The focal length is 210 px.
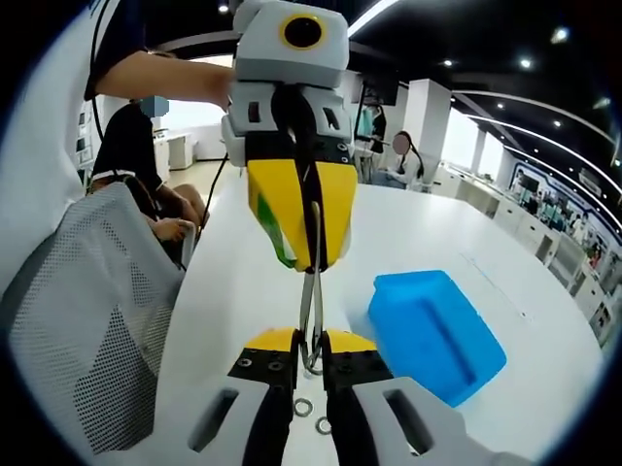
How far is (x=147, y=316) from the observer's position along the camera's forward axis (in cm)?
16.9

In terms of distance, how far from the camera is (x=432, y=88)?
2743mm

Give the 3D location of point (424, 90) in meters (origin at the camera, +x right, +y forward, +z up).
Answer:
(2.219, 2.860, 2.928)

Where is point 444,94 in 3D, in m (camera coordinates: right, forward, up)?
(2.733, 2.814, 2.967)

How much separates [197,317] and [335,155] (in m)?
0.218

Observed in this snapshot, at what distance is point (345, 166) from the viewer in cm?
9.5

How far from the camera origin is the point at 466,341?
0.178m

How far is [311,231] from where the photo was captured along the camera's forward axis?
0.270 feet

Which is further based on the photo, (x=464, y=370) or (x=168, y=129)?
(x=168, y=129)

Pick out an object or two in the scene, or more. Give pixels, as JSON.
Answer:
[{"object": "grey mesh chair", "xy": [87, 319]}]

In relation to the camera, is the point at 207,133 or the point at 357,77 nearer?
the point at 357,77

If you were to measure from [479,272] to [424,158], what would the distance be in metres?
2.235

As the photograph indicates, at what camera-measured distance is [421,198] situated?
75.0 centimetres

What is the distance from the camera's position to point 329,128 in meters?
0.105

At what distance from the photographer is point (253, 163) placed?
8.1 centimetres

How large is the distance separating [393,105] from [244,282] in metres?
1.851

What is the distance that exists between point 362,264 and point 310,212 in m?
0.259
